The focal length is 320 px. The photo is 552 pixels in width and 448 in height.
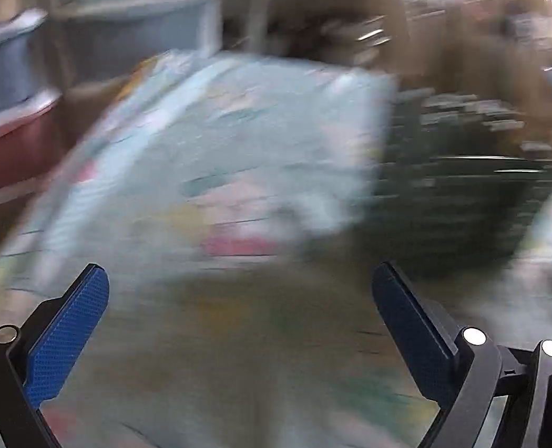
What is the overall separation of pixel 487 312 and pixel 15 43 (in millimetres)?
713

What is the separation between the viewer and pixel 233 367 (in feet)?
0.538

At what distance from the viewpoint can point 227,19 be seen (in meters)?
0.669

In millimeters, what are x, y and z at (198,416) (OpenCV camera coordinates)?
(-35, 99, 141)

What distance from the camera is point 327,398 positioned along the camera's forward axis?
0.156 m

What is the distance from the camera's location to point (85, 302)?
8.7cm

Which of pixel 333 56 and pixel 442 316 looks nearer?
pixel 442 316

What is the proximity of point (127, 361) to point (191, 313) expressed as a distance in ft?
0.158

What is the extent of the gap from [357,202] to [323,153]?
7.7 centimetres

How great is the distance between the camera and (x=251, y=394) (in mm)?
154

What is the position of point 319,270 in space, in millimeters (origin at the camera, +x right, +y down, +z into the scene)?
(29, 31, 216)

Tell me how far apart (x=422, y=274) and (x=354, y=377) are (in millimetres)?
92

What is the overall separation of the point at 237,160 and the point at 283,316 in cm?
16.5

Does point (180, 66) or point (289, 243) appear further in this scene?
point (180, 66)

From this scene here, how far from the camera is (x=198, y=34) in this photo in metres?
0.573

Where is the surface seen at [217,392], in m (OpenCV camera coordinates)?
(-0.027, 0.089, 0.152)

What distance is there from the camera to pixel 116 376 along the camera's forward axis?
5.80 inches

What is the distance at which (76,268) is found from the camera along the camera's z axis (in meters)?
0.191

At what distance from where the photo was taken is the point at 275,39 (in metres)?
0.892

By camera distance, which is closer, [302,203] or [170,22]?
[302,203]

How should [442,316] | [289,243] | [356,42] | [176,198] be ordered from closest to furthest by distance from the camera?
1. [442,316]
2. [289,243]
3. [176,198]
4. [356,42]

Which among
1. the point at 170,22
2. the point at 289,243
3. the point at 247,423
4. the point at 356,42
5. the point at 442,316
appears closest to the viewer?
the point at 442,316

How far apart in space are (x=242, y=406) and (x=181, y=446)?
38mm
